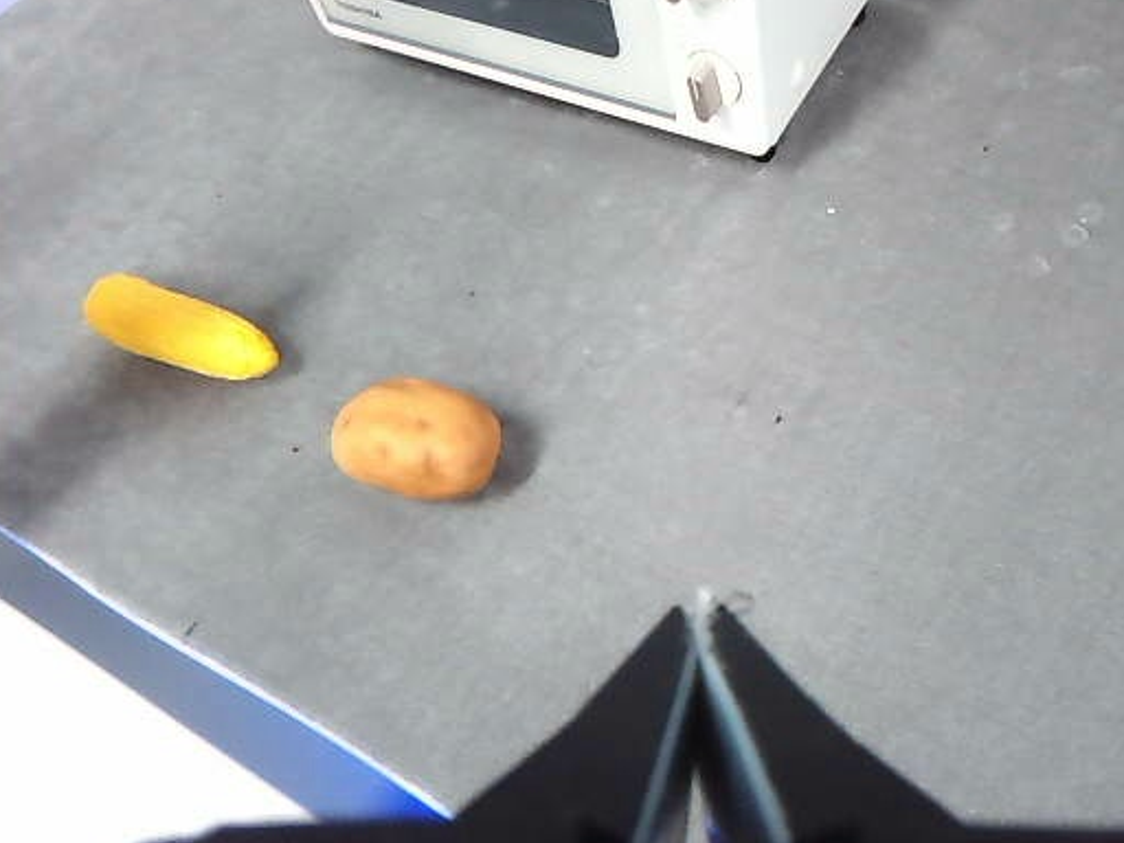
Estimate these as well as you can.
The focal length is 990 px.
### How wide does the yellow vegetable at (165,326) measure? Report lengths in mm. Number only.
40

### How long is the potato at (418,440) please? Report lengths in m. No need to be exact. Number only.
0.09

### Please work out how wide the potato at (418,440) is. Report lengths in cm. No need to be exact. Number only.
6

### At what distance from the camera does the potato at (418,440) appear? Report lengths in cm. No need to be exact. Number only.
50

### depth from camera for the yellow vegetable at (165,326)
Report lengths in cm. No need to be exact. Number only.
58

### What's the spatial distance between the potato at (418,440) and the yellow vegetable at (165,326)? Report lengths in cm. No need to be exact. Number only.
20

